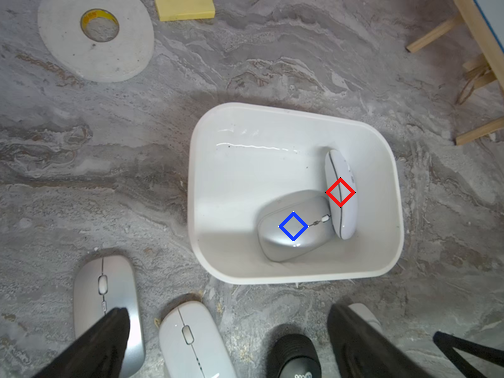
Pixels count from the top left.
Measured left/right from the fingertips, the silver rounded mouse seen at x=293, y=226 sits 8 centimeters to the right.
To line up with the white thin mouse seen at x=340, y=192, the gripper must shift right.
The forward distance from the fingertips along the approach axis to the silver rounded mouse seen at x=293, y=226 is 15 centimeters.
